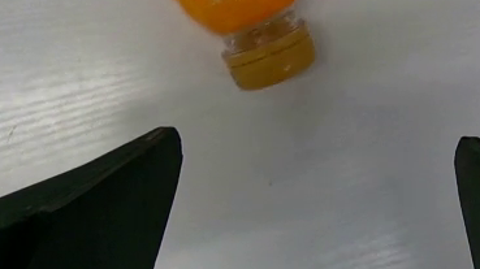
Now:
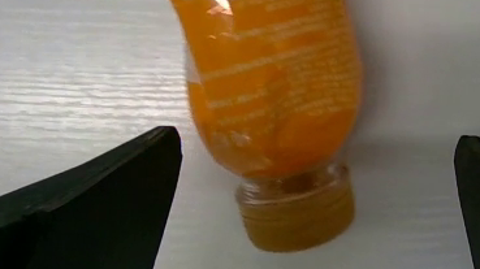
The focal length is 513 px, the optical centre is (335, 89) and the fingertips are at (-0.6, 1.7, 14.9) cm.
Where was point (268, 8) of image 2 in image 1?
out of view
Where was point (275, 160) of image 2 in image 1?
[253, 8]
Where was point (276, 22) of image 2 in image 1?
out of view
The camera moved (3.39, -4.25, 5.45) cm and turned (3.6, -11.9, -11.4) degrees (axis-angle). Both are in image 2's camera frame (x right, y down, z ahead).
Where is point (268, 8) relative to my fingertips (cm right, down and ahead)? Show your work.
Same point in image 1: out of view, so can't triangulate
Depth ≈ 14.3 cm
Right of the camera = (x - centre x) × depth / focal length = (268 - 335) × 14.3 / 513 = -1.9 cm
Down from the camera = (y - centre y) × depth / focal length = (8 - 89) × 14.3 / 513 = -2.3 cm
From the fingertips = (right, down, depth) - fingertips = (-1.9, -2.3, 14.3) - (-0.6, 1.7, 14.9) = (-1.3, -4.0, -0.6) cm
Is that point where the fingertips would close? no
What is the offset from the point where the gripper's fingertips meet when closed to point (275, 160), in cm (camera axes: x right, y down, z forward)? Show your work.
Same point in image 1: (253, 8)
Lens distortion: small
Corrected for the turn = (253, 8) rotated by (-3.6, 11.9, 11.4) degrees = (374, 37)
Shift in y = 37 - 160 = -123 px
Pixels from centre = 37 - 89 = -52 px
Depth = (focal length × move down - pixels from centre × move ahead) / shift = (513 × (-4.25) - (-52) × 5.45) / (-123) = (-2180.25 - (-283.4)) / (-123) = -1896.85 / (-123) = 15.4 cm
Right of the camera = (x - centre x) × depth / focal length = (275 - 335) × 15.4 / 513 = -1.8 cm
Down from the camera = (y - centre y) × depth / focal length = (160 - 89) × 15.4 / 513 = 2.1 cm
From the fingertips = (right, down, depth) - fingertips = (-1.8, 2.1, 15.4) - (-0.6, 1.7, 14.9) = (-1.2, 0.4, 0.5) cm
Is that point where the fingertips would close? yes
